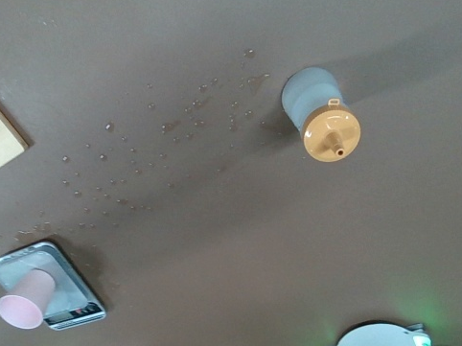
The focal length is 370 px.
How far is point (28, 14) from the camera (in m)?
0.478
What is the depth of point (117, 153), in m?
0.571
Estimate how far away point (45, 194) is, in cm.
62.9
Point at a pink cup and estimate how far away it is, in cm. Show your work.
Location: (23, 305)
Endpoints: (16, 286), (42, 314)
Apparent size = sqrt((42 - 16)**2 + (314 - 286)**2) = 38 px
True size ~ 6.5 cm
Depth = focal length * true size / apparent size = 370 * 6.5 / 38 = 63.3 cm
